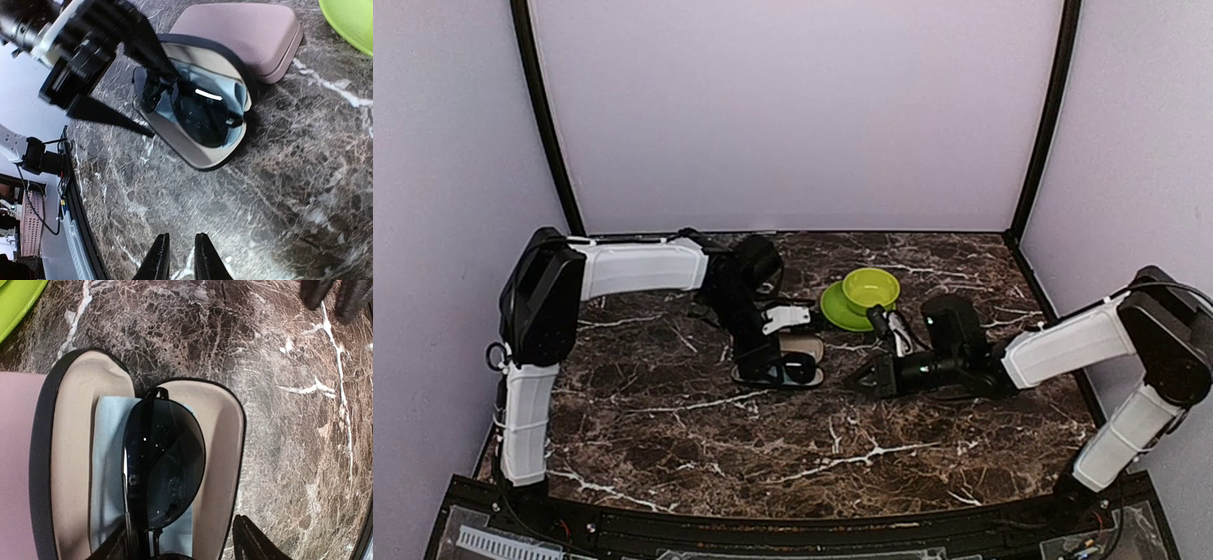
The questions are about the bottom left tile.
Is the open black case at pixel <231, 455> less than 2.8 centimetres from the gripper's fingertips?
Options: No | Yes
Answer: No
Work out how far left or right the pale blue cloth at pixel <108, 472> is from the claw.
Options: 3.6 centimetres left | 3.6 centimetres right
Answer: 3.6 centimetres left
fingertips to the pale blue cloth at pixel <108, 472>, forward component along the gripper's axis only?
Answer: 0.5 centimetres
